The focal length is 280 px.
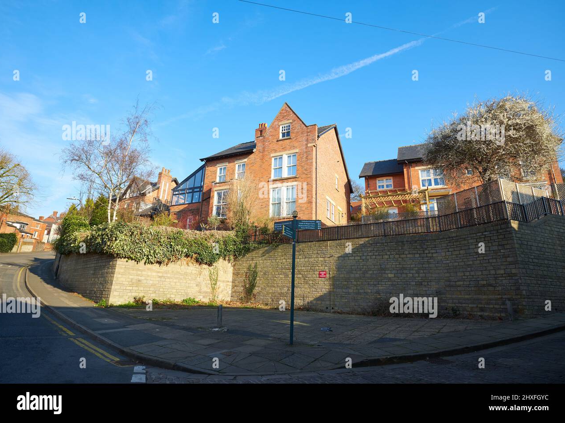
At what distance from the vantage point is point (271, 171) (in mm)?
25124

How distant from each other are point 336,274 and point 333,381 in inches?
436

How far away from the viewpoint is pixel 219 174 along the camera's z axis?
2856cm

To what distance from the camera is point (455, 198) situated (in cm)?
1357

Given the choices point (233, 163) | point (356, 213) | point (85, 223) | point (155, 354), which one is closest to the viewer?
point (155, 354)

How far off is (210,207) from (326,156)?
1195 centimetres

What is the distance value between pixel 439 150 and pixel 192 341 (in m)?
17.8

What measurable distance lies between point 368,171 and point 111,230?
28.0 meters

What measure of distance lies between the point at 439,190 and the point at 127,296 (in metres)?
27.2

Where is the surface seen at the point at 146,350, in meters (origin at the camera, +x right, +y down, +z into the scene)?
(-3.55, 3.62, 7.39)

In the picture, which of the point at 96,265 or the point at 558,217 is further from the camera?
the point at 96,265

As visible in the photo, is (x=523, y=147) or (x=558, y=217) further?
(x=523, y=147)

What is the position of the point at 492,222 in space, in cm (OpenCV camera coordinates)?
(890, 46, 1201)

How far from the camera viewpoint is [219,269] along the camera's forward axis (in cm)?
1958

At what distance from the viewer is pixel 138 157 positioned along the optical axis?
73.1 ft

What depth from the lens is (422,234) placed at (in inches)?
551

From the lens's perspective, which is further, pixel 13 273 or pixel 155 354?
pixel 13 273

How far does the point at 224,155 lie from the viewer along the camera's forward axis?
1107 inches

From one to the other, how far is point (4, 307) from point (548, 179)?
38.1m

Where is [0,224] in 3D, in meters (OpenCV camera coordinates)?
(-50.58, 2.25, 50.90)

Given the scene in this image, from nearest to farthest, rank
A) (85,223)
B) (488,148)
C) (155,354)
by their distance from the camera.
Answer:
1. (155,354)
2. (488,148)
3. (85,223)

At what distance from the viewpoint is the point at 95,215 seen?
25.5 meters
